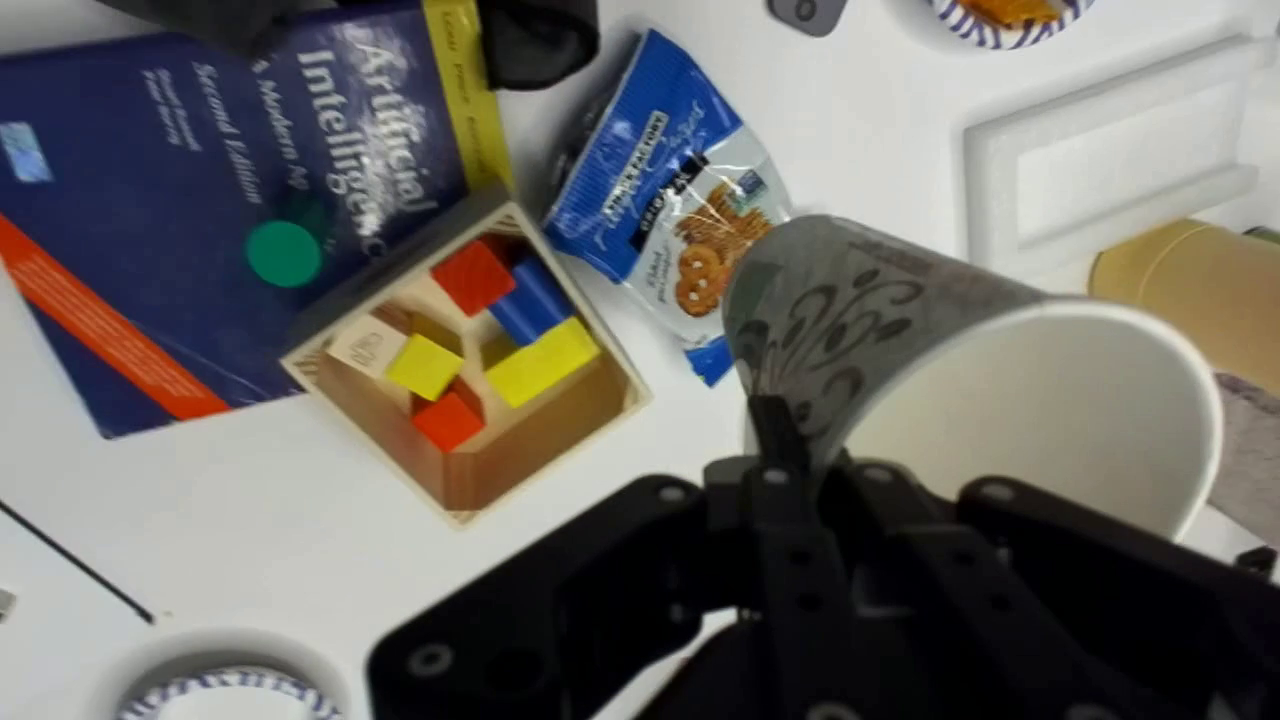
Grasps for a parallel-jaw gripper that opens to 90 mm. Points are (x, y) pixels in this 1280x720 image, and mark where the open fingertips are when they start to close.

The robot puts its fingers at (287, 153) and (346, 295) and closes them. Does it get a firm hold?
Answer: No

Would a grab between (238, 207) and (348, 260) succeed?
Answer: Yes

